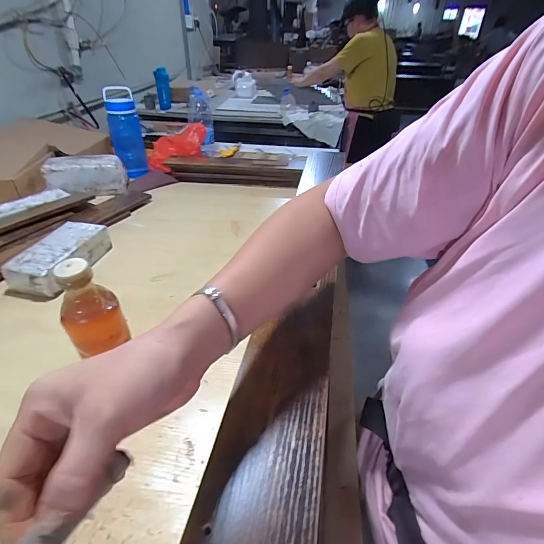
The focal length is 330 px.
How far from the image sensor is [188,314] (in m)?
0.233

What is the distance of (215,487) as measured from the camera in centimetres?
24.3

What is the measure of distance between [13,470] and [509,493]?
0.270 meters

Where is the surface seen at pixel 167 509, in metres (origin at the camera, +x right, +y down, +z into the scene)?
(-0.118, 0.268, 0.377)

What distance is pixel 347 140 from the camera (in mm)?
1999

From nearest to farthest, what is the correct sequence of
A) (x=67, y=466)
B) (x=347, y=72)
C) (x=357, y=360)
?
1. (x=67, y=466)
2. (x=357, y=360)
3. (x=347, y=72)

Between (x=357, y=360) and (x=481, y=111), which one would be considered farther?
(x=357, y=360)

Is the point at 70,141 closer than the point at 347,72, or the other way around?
the point at 70,141

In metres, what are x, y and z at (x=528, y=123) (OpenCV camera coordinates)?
(0.143, -0.083, 0.187)

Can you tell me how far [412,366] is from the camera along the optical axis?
0.253m

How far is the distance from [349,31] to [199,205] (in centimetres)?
181.5

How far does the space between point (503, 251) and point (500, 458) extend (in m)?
0.122

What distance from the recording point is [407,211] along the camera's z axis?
247 mm

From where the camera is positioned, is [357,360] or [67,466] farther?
[357,360]

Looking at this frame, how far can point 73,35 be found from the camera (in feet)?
5.258

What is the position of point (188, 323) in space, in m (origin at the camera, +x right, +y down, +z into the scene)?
(-0.056, 0.035, 0.225)

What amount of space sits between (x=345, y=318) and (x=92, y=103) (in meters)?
1.587

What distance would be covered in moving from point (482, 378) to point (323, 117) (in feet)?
6.270

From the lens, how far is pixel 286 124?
193.8 centimetres

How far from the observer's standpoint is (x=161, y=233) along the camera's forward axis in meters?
0.824

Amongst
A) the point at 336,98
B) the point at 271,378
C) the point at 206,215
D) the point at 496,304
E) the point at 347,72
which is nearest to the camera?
the point at 496,304

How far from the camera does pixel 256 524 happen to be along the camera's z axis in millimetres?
223

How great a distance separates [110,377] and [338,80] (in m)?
2.258
